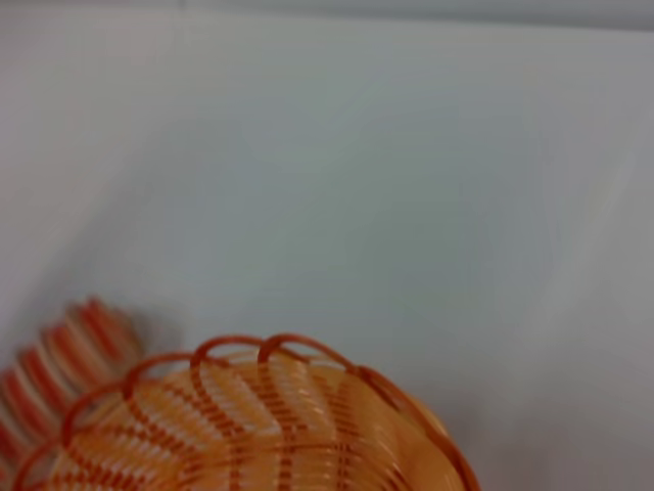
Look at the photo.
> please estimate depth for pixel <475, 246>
~31 centimetres
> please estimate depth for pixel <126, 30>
~60 centimetres
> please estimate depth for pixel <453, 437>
~26 centimetres
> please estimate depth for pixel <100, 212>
~46 centimetres
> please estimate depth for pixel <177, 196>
~44 centimetres
